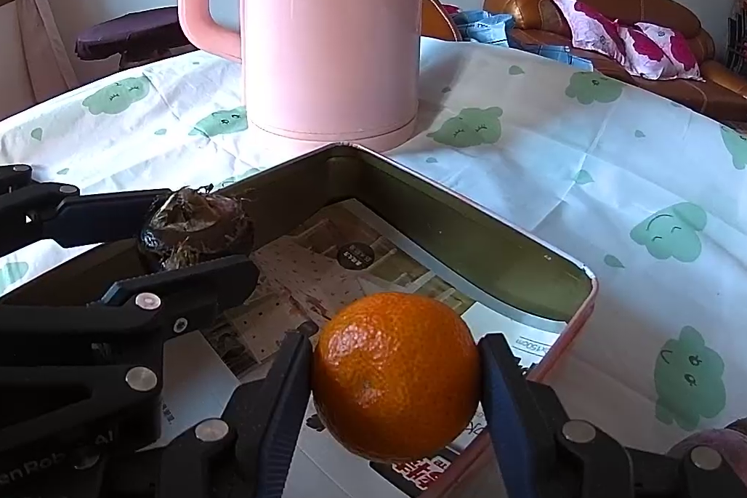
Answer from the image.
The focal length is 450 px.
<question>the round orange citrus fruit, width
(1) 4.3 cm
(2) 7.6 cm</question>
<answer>(1) 4.3 cm</answer>
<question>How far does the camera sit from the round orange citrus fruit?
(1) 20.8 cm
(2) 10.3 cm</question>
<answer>(2) 10.3 cm</answer>
